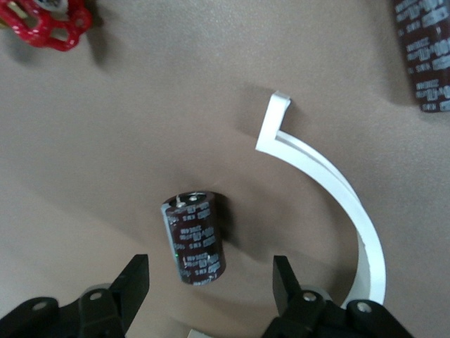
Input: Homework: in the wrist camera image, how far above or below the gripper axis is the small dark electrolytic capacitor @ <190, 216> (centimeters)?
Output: up 4.1
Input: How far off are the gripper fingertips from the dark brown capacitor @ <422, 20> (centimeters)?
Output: 15.9
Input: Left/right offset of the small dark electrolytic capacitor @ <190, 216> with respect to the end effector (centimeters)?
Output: left 0.9
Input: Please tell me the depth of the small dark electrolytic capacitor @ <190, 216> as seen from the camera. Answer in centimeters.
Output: 14.3
